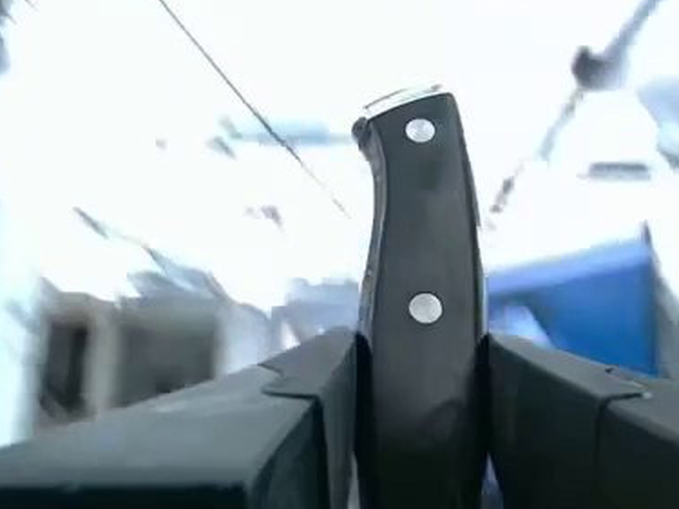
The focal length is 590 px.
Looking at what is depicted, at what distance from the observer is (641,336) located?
670mm

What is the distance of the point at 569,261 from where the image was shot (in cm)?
79.2

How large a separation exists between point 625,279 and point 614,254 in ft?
0.121

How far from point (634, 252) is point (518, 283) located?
0.214 meters

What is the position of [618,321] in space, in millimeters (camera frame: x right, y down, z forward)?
(341, 82, 702)

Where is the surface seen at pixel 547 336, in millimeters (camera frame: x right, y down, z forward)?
(293, 114, 813)

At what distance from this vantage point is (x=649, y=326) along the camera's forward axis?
66.1 centimetres

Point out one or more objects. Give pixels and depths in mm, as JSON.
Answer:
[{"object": "black-handled knife", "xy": [413, 256], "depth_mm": 107}]

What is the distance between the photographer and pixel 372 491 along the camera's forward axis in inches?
3.75

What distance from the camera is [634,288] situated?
2.248ft

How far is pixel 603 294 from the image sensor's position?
0.728 m

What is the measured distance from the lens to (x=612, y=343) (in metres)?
0.707

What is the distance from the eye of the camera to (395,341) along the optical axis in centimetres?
10.1
